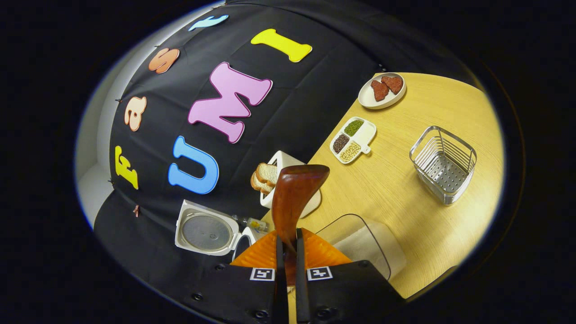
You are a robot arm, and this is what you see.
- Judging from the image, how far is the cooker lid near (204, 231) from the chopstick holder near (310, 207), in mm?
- About 384 mm
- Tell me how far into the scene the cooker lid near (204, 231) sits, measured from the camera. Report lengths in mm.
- About 394 mm
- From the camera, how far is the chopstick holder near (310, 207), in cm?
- About 42.7 cm
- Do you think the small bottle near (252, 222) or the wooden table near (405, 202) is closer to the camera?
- The wooden table
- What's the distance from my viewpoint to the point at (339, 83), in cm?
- About 56.2 cm
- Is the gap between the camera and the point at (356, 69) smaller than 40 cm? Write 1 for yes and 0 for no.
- 0
